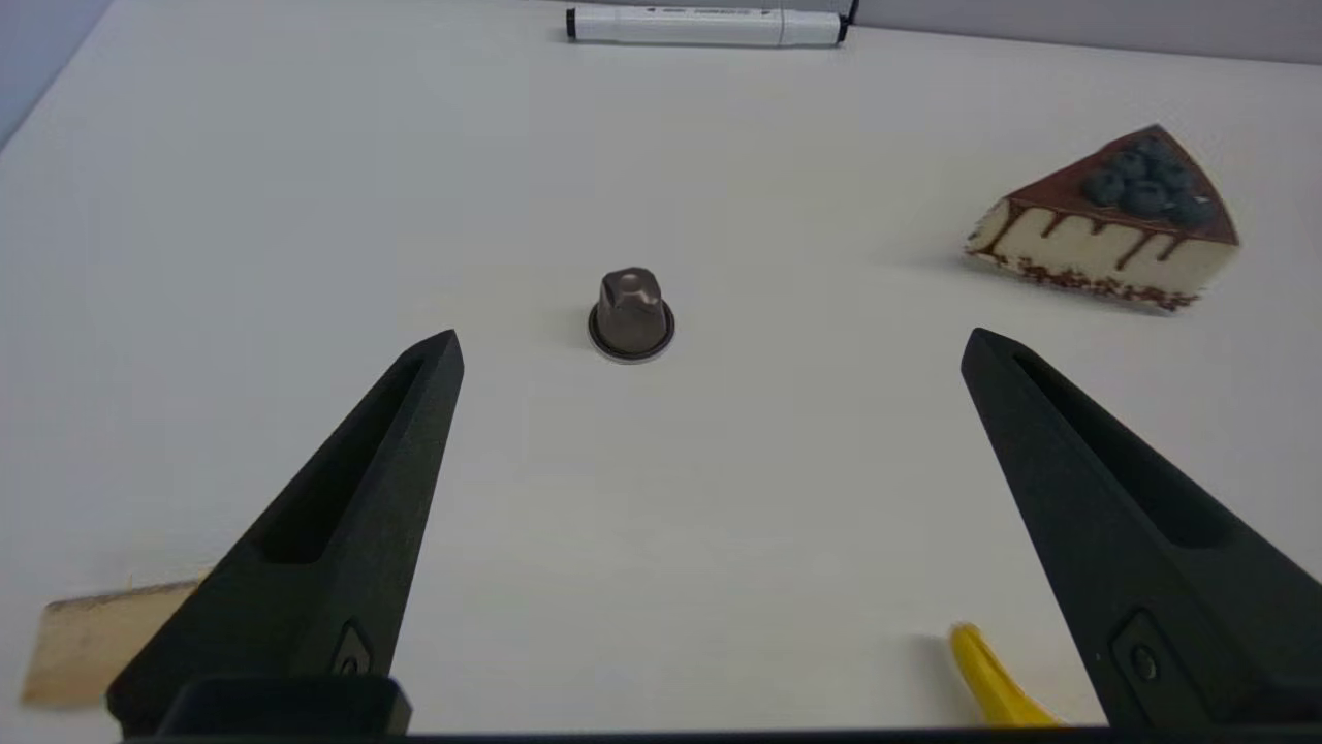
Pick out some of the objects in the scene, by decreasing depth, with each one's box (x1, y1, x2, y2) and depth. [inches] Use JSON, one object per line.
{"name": "chocolate blueberry cake slice", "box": [966, 125, 1238, 311], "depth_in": 10.3}
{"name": "light brown wooden block", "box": [22, 581, 198, 709], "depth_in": 7.6}

